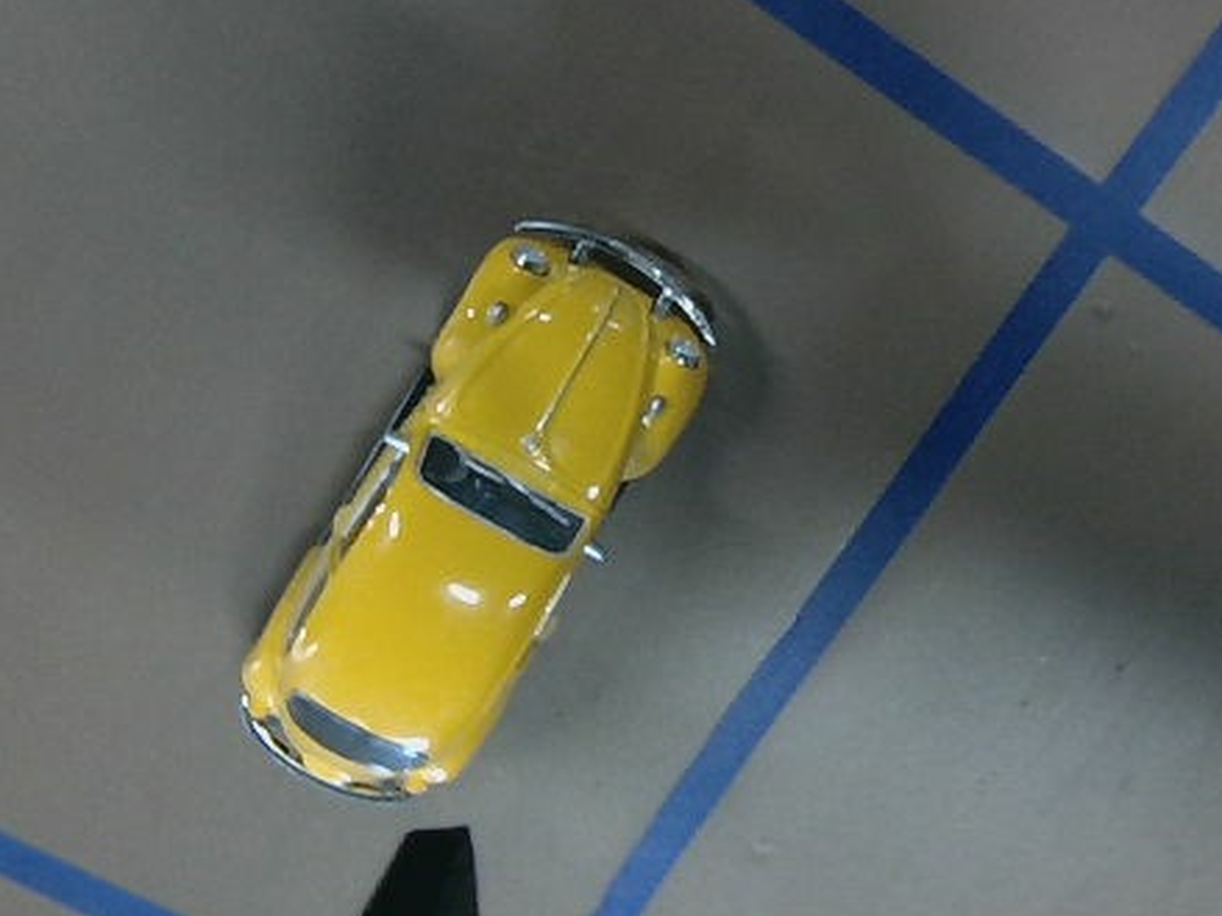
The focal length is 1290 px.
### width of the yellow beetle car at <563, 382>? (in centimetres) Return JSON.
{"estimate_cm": 4.4}

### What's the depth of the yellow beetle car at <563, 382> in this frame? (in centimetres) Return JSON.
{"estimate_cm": 23.3}

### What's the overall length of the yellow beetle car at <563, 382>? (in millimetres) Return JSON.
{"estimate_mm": 123}

